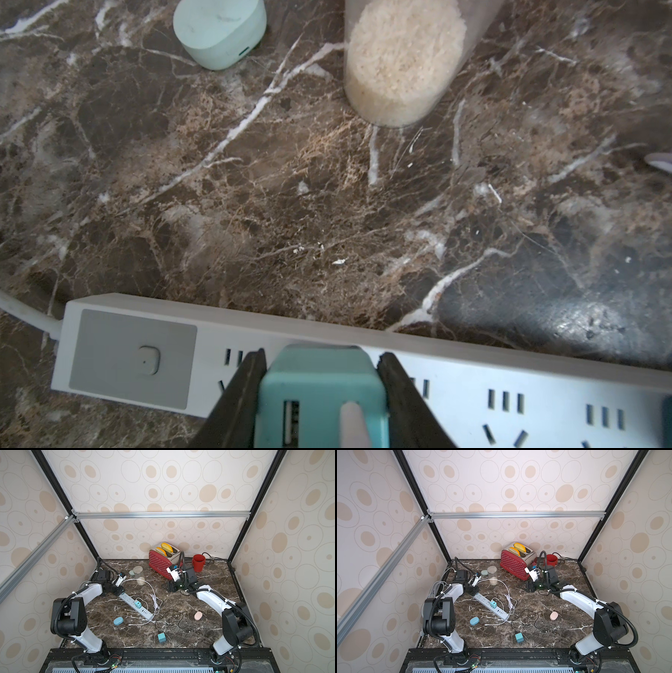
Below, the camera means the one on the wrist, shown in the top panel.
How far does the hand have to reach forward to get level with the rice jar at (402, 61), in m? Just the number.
0.075
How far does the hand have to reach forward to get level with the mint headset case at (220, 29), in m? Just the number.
0.125
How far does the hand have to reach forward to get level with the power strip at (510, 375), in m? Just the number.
0.012
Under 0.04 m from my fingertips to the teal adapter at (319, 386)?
yes
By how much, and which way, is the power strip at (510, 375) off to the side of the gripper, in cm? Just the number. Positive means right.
8.8
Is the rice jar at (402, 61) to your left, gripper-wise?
no
